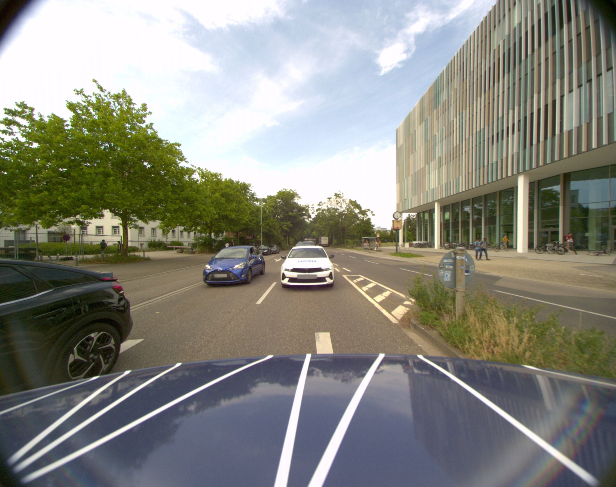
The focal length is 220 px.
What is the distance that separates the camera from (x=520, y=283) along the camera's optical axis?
8.75 meters

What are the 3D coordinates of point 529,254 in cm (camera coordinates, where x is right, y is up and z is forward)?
(2050, -81, 2017)

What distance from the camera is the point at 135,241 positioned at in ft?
116

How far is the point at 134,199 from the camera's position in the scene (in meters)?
13.5

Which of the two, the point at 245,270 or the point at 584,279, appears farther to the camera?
the point at 584,279

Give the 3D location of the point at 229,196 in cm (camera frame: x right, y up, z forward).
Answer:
(-1067, 659, 2903)

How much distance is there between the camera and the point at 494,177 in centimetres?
2468

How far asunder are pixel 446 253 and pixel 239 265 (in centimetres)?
2545

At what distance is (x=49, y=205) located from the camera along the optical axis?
1145cm

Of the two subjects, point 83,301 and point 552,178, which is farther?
point 552,178

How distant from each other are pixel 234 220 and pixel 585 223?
36976 millimetres

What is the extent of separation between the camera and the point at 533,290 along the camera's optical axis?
7.50 metres

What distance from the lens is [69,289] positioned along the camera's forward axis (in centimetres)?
240

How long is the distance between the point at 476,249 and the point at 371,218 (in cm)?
5833

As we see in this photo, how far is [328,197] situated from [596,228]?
151ft

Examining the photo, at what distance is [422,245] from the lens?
41585mm

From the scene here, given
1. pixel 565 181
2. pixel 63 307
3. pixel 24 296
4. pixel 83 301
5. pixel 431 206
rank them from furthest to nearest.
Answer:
pixel 431 206
pixel 565 181
pixel 83 301
pixel 63 307
pixel 24 296

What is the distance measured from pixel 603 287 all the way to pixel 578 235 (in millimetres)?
20976

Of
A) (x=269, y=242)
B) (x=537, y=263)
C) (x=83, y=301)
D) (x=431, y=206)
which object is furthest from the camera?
(x=431, y=206)

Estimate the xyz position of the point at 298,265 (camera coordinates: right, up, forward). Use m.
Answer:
(-0.34, -0.63, 6.98)

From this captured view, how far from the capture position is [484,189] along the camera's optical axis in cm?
2843

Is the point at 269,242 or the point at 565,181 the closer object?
the point at 565,181

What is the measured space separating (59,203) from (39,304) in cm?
1546
